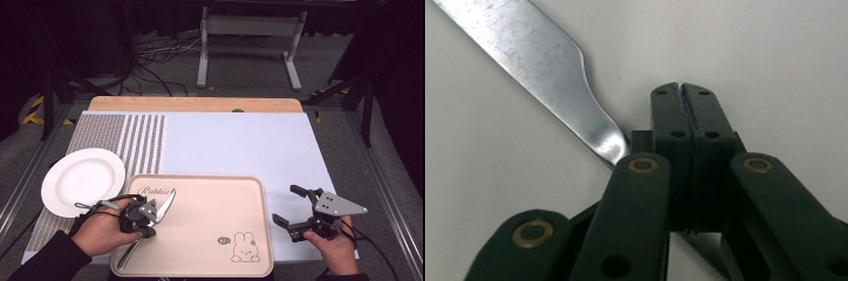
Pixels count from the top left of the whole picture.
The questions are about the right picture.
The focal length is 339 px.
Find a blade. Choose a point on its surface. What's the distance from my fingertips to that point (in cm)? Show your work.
Where the fingertips would meet: pixel (686, 132), depth ≈ 11.2 cm
Blade: pixel (514, 33), depth ≈ 10.5 cm
Ahead = object depth − fingertip depth = 10.5 − 11.2 = -0.7 cm
Right of the fingertips ≈ -5.4 cm
Down from the fingertips ≈ -3.1 cm
Distance = √(ahead² + right² + down²) = √((-0.7)² + (-5.4)² + (-3.1)²) = 6.3 cm
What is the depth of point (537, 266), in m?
0.051
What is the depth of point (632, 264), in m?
0.049
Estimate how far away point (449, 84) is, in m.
0.104
